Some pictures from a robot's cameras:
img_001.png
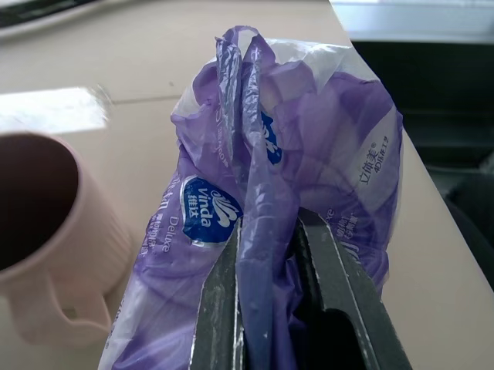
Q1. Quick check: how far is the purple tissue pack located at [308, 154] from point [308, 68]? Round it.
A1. 3 centimetres.

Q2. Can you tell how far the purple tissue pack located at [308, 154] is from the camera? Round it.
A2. 11 centimetres.

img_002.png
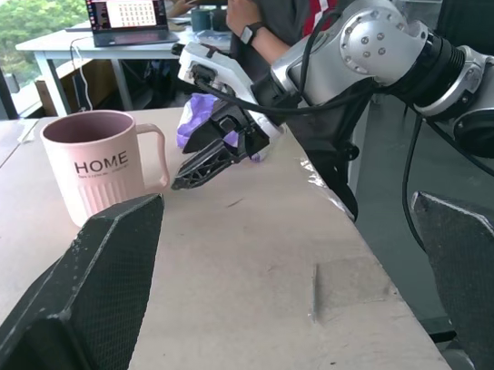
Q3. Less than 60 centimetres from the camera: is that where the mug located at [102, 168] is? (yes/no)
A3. Yes.

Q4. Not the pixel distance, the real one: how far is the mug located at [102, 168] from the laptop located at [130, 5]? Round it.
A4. 100 centimetres.

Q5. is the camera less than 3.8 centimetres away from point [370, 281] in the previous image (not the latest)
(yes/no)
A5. No.

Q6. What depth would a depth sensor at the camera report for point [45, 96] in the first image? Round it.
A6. 32 centimetres.

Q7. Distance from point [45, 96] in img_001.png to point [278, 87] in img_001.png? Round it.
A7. 31 centimetres.

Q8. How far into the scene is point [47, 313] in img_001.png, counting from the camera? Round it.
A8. 15 centimetres.

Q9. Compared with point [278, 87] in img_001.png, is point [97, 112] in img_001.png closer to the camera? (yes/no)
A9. No.

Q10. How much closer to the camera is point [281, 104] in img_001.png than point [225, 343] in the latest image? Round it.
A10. 13 centimetres.

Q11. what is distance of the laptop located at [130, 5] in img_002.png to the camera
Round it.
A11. 113 centimetres.

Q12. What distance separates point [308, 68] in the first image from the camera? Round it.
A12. 11 centimetres.

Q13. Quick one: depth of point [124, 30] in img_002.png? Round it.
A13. 116 centimetres.

